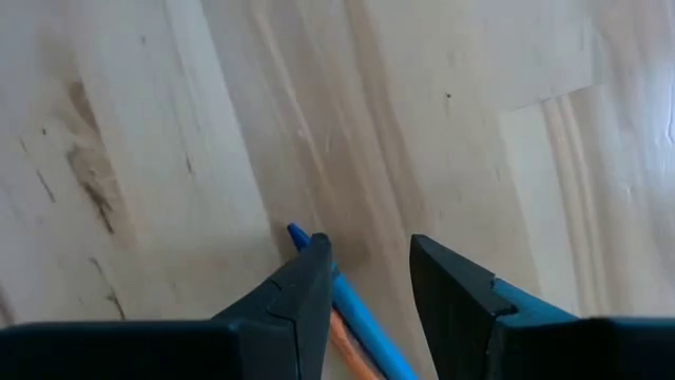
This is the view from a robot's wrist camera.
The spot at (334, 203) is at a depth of 11.9 cm.
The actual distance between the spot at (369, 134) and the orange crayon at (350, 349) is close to 7.5 cm.
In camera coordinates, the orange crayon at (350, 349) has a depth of 12.0 cm.
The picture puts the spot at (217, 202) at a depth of 11.6 cm.
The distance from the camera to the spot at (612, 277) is 12.9 cm.
